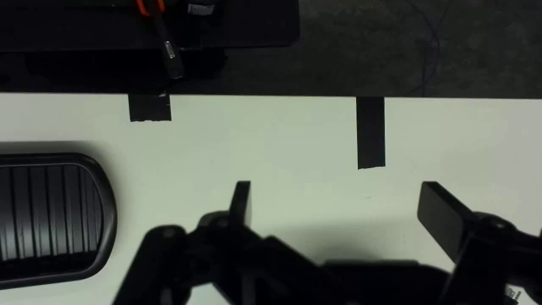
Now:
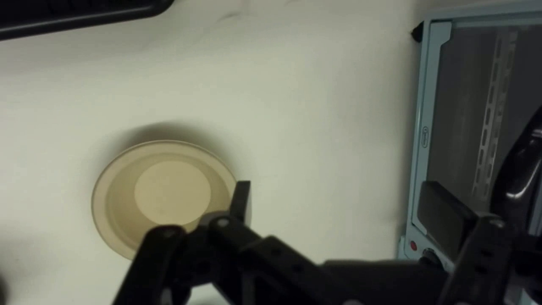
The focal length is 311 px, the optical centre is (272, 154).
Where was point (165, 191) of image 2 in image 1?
out of view
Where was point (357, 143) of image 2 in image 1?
out of view
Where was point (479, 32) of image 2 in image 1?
out of view
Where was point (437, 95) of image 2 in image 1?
out of view
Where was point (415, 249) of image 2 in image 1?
out of view
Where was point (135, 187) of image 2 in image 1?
out of view
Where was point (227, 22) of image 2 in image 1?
hidden
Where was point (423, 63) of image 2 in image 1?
out of view
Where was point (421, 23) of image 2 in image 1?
hidden
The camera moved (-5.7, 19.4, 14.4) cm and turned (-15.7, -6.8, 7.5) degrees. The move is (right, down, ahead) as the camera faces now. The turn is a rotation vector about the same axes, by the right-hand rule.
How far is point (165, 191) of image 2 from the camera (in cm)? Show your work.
Same point in image 1: out of view, so can't triangulate
Estimated depth ≈ 37.5 cm
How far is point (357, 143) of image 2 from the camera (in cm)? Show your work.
Same point in image 1: out of view, so can't triangulate
Estimated depth ≈ 40.5 cm
